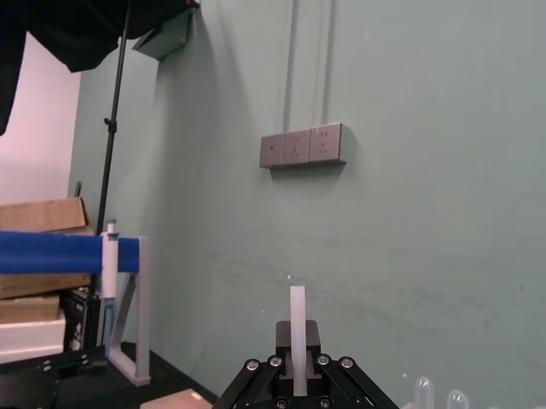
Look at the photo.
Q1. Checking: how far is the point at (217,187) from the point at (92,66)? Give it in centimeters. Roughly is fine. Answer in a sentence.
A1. The point at (92,66) lies at a distance from the point at (217,187) of about 64 cm.

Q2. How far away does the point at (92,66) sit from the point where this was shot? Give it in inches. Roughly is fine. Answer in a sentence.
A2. The distance from the camera to the point at (92,66) is 47 in.

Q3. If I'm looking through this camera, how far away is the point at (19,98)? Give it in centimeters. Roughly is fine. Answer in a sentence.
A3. The camera sees the point at (19,98) at a depth of 224 cm.

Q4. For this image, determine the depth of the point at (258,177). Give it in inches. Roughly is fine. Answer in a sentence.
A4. The distance between the lens and the point at (258,177) is 39 in.

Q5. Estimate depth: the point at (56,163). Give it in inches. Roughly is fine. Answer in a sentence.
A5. Relative to the camera, the point at (56,163) sits at a depth of 94 in.

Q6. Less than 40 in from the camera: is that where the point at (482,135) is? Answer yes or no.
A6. yes

